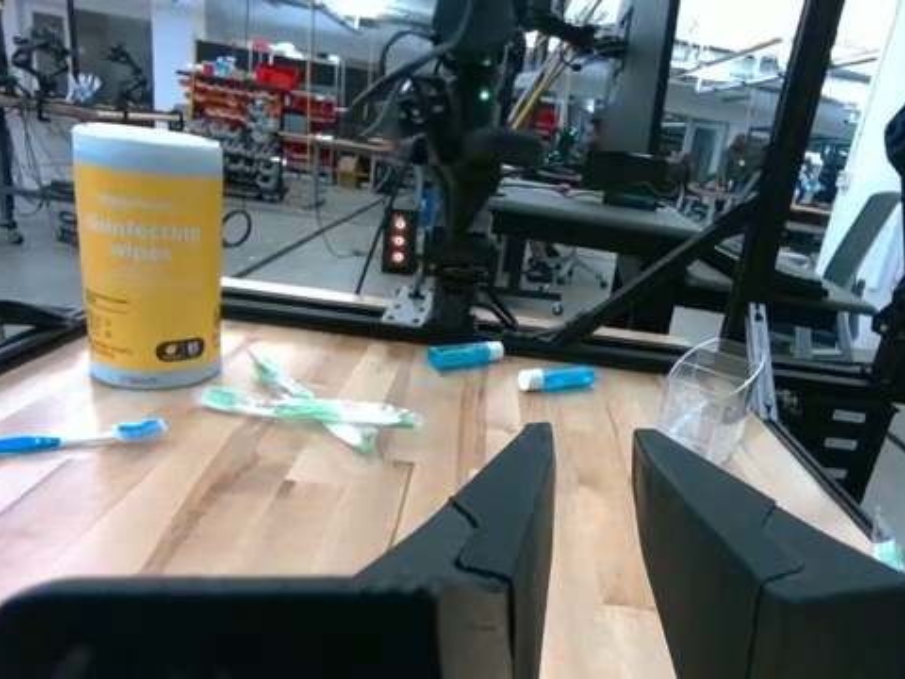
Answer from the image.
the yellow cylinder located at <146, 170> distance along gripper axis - 33.8 cm.
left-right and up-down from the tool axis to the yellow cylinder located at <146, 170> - Left 28.4 cm; up 2.6 cm.
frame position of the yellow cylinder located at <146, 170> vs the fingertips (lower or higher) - Higher.
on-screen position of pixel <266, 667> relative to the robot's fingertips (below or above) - Below.
